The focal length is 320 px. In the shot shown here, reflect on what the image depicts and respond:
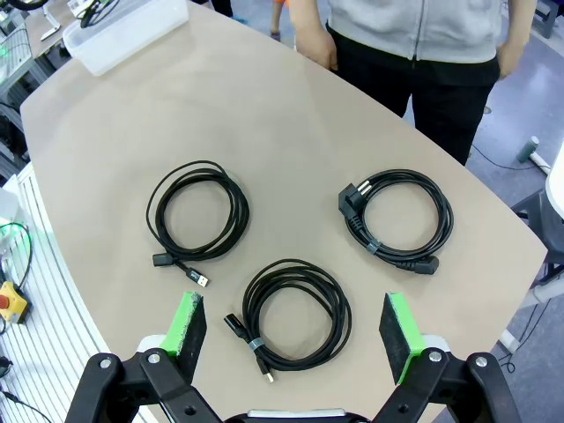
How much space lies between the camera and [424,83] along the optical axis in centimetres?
61.3

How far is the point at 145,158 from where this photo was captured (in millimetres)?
526

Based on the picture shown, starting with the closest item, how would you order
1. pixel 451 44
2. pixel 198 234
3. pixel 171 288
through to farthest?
pixel 171 288
pixel 198 234
pixel 451 44

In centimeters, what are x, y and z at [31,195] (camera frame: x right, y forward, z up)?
(-74.2, 72.5, 7.3)

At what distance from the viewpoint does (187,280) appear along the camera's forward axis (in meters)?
0.431

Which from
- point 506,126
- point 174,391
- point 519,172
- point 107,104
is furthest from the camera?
point 506,126

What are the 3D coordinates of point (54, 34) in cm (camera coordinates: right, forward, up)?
(-122.4, 116.4, 98.7)

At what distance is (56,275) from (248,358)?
0.548 metres

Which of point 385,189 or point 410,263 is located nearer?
point 410,263

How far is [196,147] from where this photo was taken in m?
0.520

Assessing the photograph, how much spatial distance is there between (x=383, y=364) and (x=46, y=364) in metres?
0.709

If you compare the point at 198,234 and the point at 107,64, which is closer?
the point at 198,234

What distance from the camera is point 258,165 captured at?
1.614ft

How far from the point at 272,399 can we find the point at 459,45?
26.66 inches

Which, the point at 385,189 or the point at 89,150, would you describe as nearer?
the point at 385,189

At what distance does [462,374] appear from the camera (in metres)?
0.083

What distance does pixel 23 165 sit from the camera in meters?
1.540

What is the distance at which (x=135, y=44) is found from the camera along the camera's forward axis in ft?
2.108

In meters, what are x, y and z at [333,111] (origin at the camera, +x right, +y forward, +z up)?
(0.085, 0.520, 0.186)

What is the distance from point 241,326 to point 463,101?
65.3 cm

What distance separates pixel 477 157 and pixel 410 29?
1.216 meters

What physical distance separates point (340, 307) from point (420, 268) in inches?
4.49

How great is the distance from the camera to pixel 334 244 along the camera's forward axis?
1.412 ft
